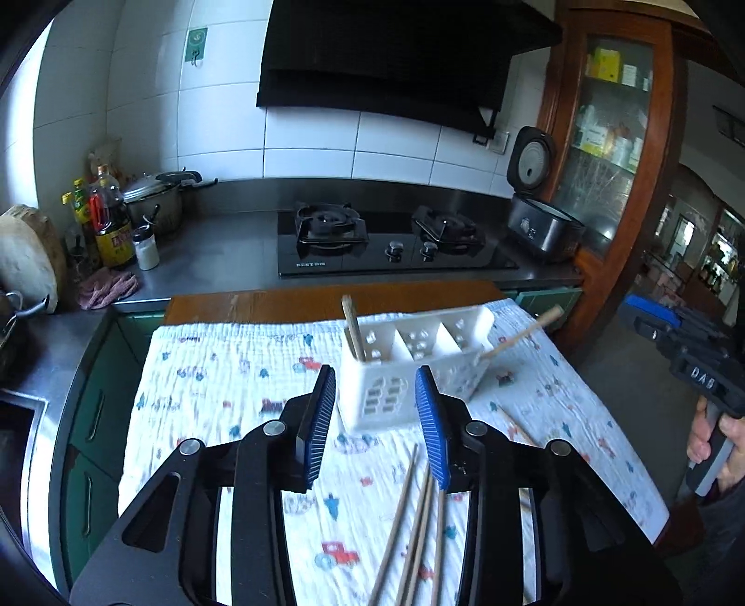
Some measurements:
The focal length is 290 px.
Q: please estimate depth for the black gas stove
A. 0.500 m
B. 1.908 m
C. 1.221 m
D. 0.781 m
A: D. 0.781 m
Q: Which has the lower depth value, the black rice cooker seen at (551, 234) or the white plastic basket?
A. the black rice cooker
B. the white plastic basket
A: B. the white plastic basket
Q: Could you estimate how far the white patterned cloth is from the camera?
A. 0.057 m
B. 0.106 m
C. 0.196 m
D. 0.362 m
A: D. 0.362 m
